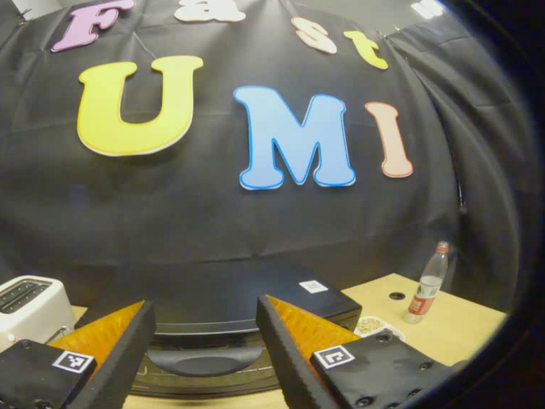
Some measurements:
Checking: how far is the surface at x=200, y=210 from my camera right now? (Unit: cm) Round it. 50
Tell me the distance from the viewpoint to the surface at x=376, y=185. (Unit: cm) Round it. 70
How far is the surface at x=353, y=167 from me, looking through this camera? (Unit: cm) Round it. 67
